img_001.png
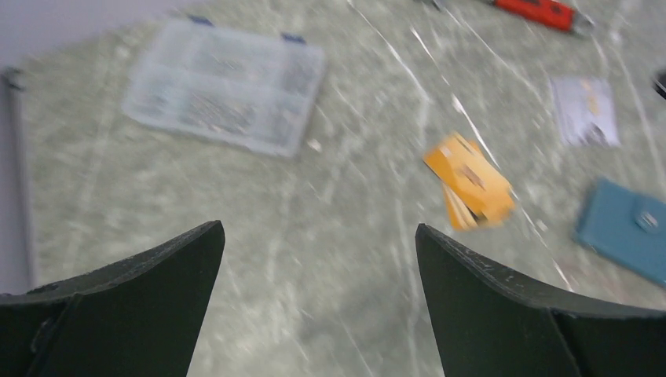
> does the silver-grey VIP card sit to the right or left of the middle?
Right.
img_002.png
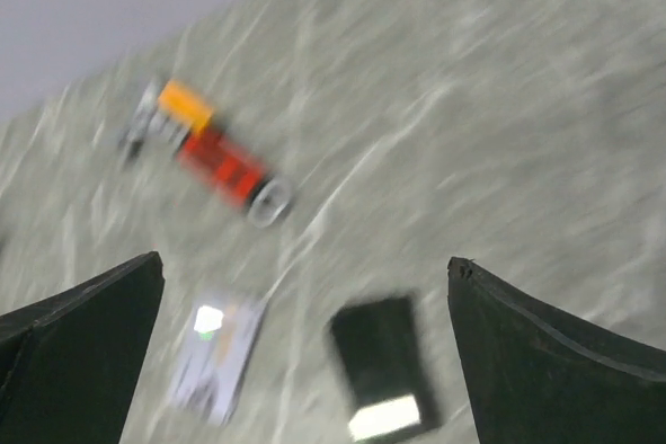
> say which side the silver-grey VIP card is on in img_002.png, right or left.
Left.
